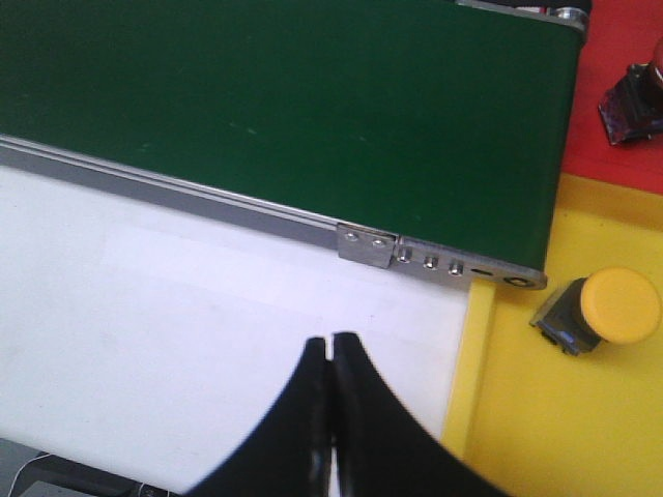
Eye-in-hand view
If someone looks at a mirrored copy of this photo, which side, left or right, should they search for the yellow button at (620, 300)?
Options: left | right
left

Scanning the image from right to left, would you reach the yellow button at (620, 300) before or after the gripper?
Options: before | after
before

